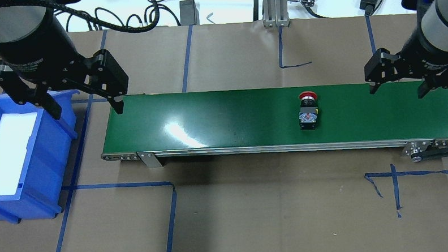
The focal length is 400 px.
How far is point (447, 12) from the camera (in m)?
0.491
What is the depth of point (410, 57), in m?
0.589
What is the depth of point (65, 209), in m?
0.878
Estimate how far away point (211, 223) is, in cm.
85.2
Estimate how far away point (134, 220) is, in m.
0.865
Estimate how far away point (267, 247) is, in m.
0.822
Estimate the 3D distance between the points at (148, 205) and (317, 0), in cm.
80.9
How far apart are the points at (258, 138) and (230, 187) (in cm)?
12.6
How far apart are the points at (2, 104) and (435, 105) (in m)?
1.011
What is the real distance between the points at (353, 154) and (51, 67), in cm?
63.0
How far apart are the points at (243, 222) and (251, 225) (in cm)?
1.8
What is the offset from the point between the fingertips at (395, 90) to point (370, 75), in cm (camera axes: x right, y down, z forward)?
-6.2, -1.0, -6.9
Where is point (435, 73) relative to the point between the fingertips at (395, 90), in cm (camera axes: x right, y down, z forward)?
2.1, 0.3, -12.4
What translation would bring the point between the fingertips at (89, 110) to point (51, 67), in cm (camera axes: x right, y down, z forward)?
1.7, -2.5, -12.7
